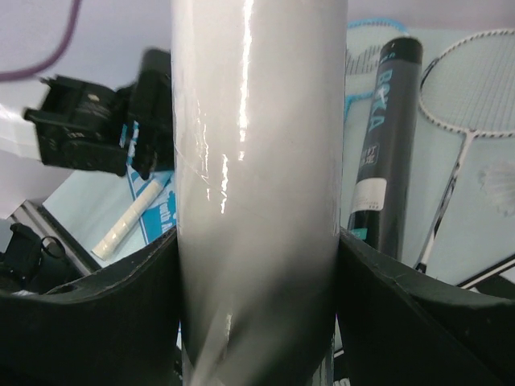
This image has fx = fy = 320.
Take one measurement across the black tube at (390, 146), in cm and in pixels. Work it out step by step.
Physical span ≈ 5.9 cm
Endpoints: (364, 143), (411, 149)
Apparent span = √((411 − 364)² + (149 − 143)²) = 47 px
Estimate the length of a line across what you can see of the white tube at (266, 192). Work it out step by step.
Physical span ≈ 5.7 cm
Endpoints: (176, 192), (339, 192)
Apparent span = 339 − 176 = 163 px
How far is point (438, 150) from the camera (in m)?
0.445
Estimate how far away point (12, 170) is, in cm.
71.0
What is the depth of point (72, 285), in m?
0.079
